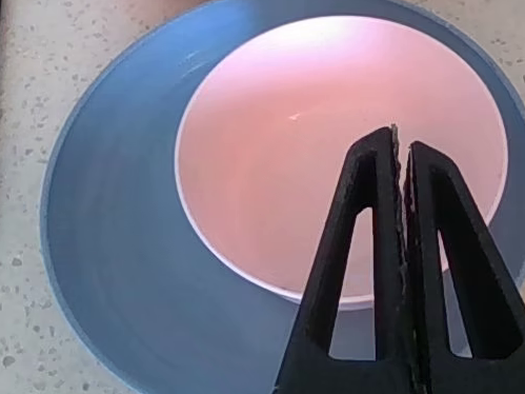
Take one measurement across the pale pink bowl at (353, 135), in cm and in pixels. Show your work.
Actual span ≈ 11.9 cm
Endpoints: (183, 206), (482, 83)
Apparent span = √((482 − 183)² + (206 − 83)²) = 323 px
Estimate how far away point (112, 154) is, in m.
0.29
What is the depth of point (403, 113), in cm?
27.4
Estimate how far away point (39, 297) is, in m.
0.28
